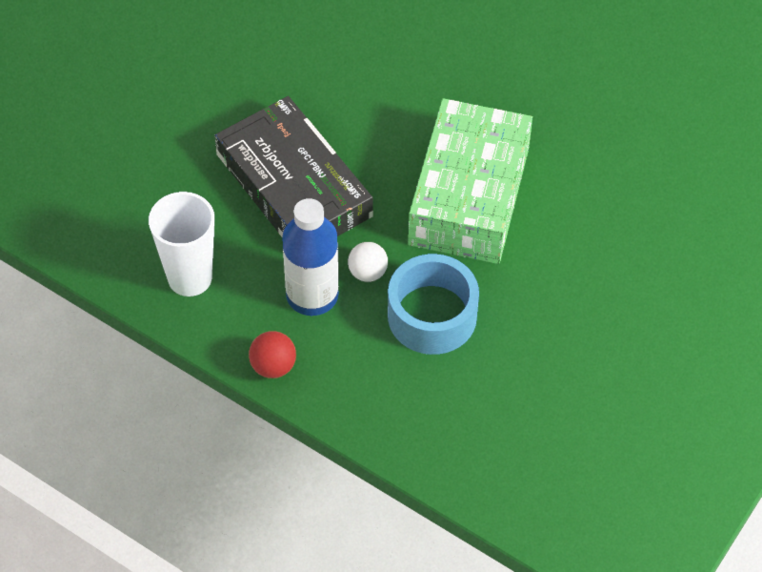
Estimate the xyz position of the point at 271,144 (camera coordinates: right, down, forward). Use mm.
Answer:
(-121, -157, 2127)

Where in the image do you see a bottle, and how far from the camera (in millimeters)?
[310, 259], 1962 millimeters

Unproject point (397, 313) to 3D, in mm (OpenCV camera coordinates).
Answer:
(17, 28, 2001)

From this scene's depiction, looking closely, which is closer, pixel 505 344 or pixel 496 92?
pixel 505 344

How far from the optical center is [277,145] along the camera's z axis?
212.6 cm

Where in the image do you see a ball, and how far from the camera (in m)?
(272, 355), 1.975 m

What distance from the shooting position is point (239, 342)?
6.679 feet

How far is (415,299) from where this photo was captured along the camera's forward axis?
2.066 metres

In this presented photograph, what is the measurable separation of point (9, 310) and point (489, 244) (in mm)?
1227

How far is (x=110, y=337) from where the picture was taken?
9.957 feet

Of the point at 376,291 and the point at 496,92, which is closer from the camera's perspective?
the point at 376,291

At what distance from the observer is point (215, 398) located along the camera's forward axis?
2978mm

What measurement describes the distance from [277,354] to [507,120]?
38.0cm

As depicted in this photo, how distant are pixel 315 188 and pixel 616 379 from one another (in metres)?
0.388

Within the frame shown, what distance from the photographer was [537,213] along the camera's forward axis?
6.982ft

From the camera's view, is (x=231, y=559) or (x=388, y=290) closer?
(x=388, y=290)

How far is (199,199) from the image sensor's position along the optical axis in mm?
1999

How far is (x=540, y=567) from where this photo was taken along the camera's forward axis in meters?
1.900

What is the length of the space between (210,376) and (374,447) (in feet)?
0.630
